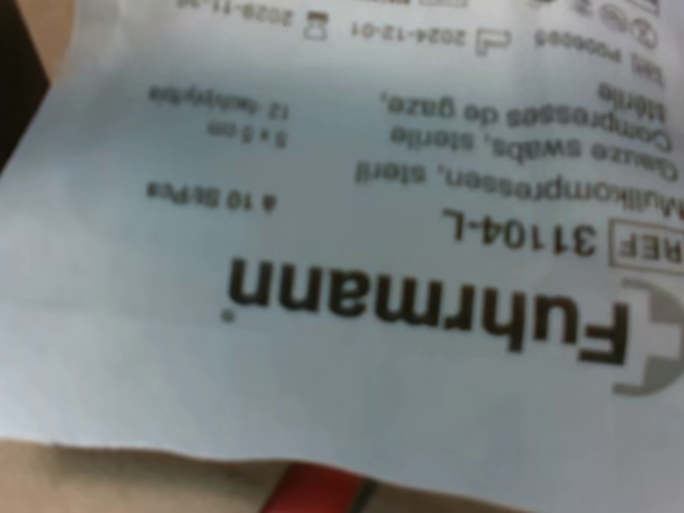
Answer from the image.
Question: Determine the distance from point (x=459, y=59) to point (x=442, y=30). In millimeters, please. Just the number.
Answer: 4

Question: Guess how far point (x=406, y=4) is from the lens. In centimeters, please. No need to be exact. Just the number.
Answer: 9

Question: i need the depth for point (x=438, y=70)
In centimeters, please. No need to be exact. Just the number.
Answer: 9

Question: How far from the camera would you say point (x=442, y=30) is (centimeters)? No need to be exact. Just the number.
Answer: 9

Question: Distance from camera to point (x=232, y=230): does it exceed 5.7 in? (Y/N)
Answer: N

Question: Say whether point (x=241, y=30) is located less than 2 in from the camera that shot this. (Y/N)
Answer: N

